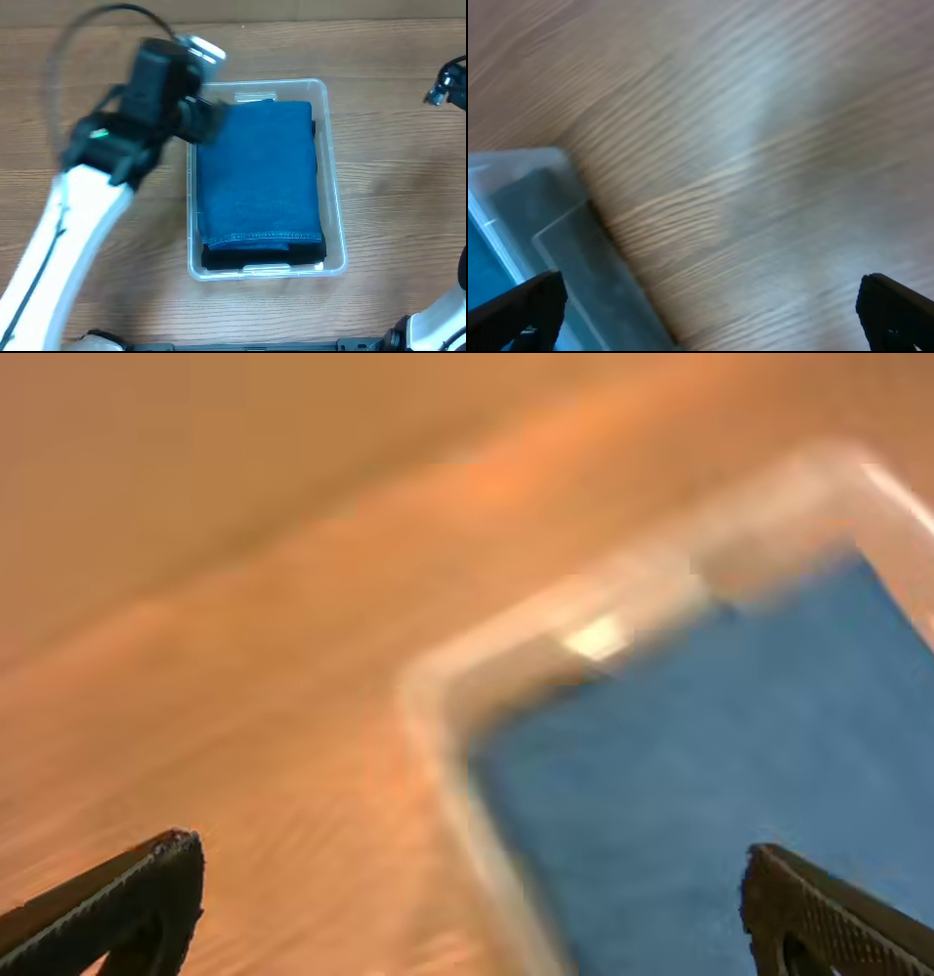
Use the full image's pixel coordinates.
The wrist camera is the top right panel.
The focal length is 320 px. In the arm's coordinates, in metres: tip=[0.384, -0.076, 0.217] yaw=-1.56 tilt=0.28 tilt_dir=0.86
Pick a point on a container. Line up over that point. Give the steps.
Container: pixel (587, 263)
Going straight down, the gripper lands at: (762, 154)
Offset right in the picture ≈ -0.166 m
Offset up in the picture ≈ -0.109 m
Picture right, in the arm's axes = (cos(yaw), sin(yaw)) = (cos(-1.56), sin(-1.56)) = (0.011, -1.000)
Picture up, in the arm's axes = (-sin(yaw), cos(yaw)) = (1.000, 0.011)
Move = offset right · picture right + offset up · picture up = -0.166 · (0.011, -1.000) + (-0.109) · (1.000, 0.011) = (-0.111, 0.165) m
Target = tip + move = (0.384, -0.076) + (-0.111, 0.165) = (0.273, 0.089) m
Distance to move = √((-0.111)² + 0.165²) = 0.199 m
Already lined up (within 0.02 m)? 0.199 ≥ 0.02, so no
